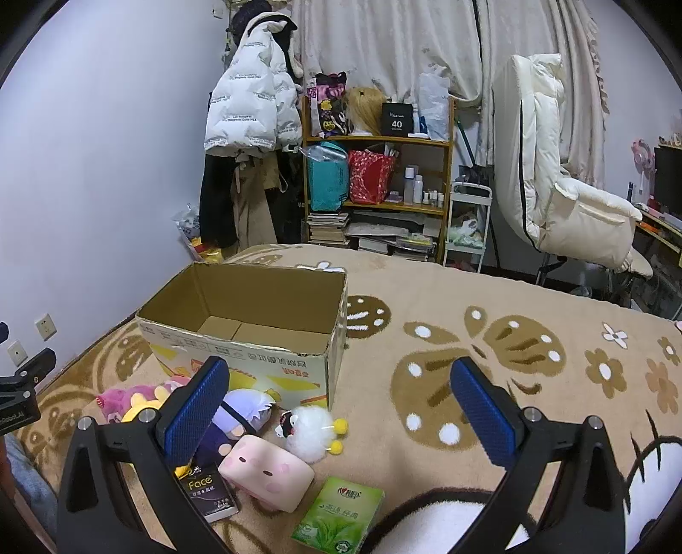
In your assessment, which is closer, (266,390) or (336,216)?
(266,390)

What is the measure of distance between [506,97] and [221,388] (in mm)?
1179

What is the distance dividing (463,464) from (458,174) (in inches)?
50.70

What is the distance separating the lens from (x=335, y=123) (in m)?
1.078

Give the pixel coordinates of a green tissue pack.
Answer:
(339,516)

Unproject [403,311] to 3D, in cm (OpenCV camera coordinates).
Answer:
(10.8, 5.0, 44.4)

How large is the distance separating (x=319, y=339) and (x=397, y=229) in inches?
39.24

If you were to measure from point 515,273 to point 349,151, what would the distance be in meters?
1.159

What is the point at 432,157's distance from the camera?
3.956 ft

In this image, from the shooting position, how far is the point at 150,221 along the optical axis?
100.6 cm

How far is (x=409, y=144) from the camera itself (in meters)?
1.091

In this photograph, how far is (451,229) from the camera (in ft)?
3.681

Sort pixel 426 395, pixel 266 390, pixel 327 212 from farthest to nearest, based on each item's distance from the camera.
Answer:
pixel 327 212 > pixel 426 395 > pixel 266 390

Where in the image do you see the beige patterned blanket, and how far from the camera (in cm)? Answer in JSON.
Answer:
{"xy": [490, 341], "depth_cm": 36.5}

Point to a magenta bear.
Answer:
(124,399)

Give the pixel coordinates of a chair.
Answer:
(567,200)

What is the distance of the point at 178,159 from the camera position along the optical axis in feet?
3.447

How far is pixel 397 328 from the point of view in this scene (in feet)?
1.333

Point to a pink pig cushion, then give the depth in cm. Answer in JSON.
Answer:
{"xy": [267, 473], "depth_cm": 16.8}

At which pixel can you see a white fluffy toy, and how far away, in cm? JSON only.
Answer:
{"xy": [309, 431], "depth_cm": 22.0}

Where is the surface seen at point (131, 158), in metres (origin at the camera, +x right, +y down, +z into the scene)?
(-0.943, -0.562, 0.810)

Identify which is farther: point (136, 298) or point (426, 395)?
point (136, 298)

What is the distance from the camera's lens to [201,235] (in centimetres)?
114.4
